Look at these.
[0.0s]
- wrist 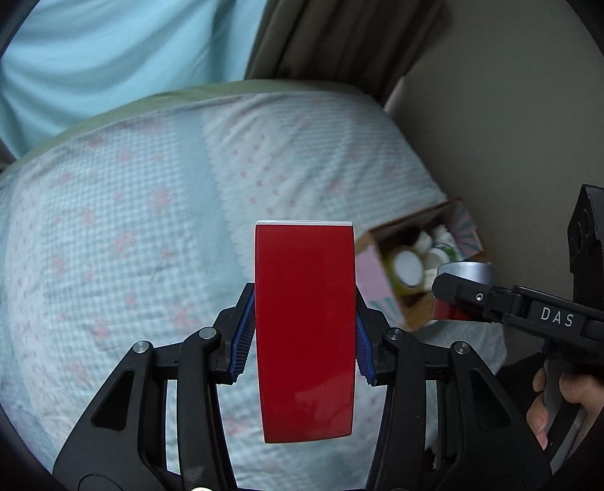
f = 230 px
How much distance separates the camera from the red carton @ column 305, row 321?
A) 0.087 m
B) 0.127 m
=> A
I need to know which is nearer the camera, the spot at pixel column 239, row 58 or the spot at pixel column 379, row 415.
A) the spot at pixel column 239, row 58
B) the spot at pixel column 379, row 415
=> B
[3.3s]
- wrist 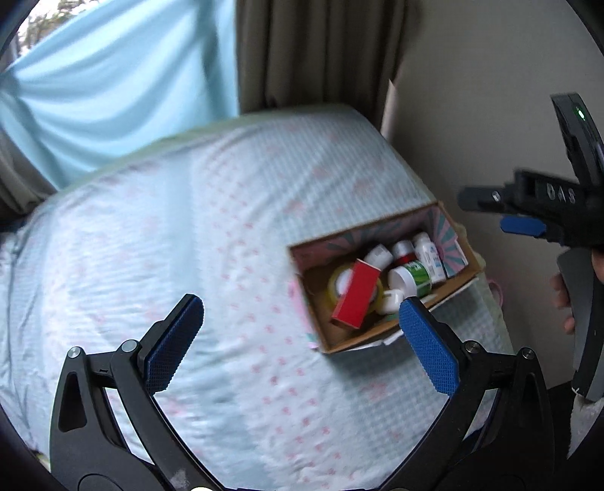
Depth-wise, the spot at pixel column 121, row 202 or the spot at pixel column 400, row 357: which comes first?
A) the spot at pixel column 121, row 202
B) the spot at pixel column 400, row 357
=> B
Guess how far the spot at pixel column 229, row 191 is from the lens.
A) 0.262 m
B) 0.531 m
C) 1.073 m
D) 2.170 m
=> B
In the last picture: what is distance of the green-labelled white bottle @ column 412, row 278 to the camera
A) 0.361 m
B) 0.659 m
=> A
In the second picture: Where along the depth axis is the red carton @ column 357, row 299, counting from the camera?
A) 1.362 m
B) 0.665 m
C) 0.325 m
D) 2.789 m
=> C
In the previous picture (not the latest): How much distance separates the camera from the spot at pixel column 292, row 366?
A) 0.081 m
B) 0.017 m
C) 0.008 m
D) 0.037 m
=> A
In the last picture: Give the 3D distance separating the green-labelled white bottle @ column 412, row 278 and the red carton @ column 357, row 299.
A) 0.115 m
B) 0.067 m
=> A
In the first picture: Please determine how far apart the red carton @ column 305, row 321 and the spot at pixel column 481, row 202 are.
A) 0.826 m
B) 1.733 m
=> A
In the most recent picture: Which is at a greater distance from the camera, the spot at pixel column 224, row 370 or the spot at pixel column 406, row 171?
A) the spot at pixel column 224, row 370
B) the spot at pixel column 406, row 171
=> B
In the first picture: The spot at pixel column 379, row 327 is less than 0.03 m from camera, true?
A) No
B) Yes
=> A
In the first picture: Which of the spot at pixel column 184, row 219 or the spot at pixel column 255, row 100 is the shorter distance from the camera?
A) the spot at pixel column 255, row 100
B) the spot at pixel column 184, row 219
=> B
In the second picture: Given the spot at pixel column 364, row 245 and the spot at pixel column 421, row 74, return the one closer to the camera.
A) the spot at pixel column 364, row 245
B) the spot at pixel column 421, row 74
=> A
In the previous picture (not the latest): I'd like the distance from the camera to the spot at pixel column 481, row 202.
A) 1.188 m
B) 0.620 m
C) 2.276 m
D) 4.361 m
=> B
